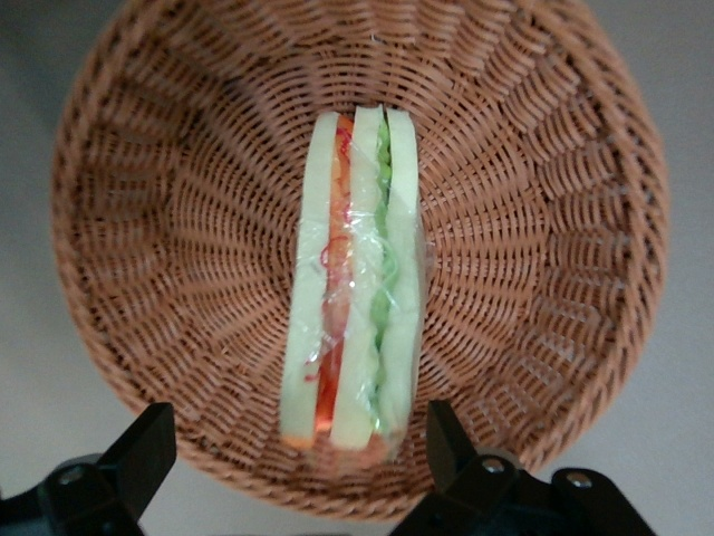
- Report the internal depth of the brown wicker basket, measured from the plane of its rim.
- 4.8 centimetres
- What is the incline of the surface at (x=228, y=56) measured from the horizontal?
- 55 deg
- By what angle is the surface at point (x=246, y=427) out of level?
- 49 deg
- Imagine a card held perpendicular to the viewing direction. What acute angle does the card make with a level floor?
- 16 deg
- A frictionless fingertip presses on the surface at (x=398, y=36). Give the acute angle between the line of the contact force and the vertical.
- 48 deg
